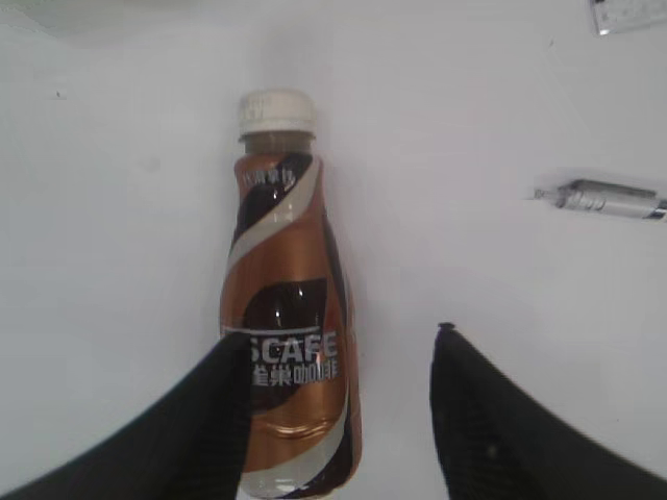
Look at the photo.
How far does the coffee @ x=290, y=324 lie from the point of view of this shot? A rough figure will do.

Approximately 19 cm.

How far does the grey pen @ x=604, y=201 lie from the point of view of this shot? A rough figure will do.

Approximately 25 cm.

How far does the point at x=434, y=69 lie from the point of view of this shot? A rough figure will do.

Approximately 25 cm.

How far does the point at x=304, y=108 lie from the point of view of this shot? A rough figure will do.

Approximately 21 cm.

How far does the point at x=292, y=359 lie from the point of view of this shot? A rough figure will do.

Approximately 19 cm.

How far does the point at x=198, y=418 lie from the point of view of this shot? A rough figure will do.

Approximately 8 cm.

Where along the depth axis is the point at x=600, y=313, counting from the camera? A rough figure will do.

Approximately 26 cm.

